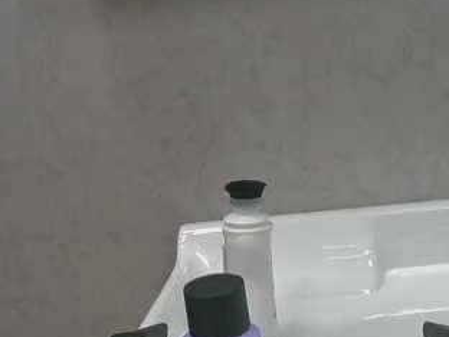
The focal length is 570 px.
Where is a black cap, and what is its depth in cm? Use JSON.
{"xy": [215, 297], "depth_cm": 29.6}
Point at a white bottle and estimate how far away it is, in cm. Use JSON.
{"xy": [246, 225], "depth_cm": 43.6}
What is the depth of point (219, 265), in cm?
61.9
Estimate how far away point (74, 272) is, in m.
0.685
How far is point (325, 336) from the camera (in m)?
0.524
